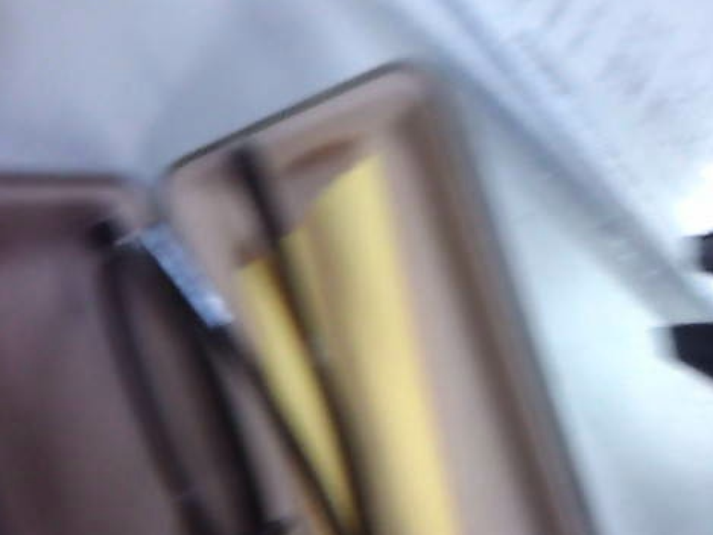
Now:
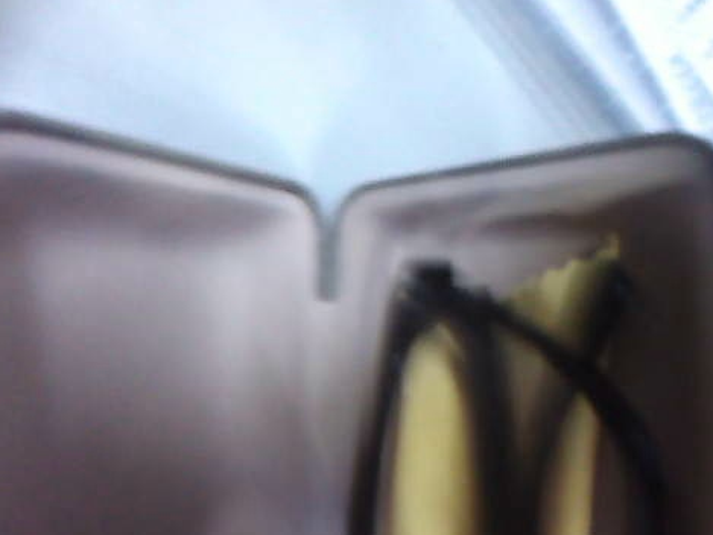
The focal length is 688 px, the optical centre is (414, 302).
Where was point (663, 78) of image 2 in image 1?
[509, 53]
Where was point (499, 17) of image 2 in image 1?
[366, 19]
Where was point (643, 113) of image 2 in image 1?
[497, 83]
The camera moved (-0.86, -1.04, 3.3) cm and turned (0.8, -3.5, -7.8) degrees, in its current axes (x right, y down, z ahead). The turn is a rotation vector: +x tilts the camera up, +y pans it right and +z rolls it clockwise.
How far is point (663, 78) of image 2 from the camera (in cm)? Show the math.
Match in image 1: (509, 53)
Lens distortion: small
Without the rotation = (509, 53) rotated by (-0.8, 3.5, 7.8) degrees = (584, 79)
Disparity in x = 584 - 663 = -79 px
Pixels from centre = 584 - 414 = 170 px
Depth = (focal length × move right - pixels from centre × move ahead) / disparity = (688 × (-0.86) - 170 × 3.3) / (-79) = (-591.68 - 561) / (-79) = -1152.68 / (-79) = 14.6 cm
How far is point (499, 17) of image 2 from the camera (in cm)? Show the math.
Match in image 1: (366, 19)
Lens distortion: small
Without the rotation = (366, 19) rotated by (-0.8, 3.5, 7.8) degrees = (446, 29)
Disparity in x = 446 - 499 = -53 px
Pixels from centre = 446 - 414 = 32 px
Depth = (focal length × move right - pixels from centre × move ahead) / disparity = (688 × (-0.86) - 32 × 3.3) / (-53) = (-591.68 - 105.6) / (-53) = -697.28 / (-53) = 13.2 cm
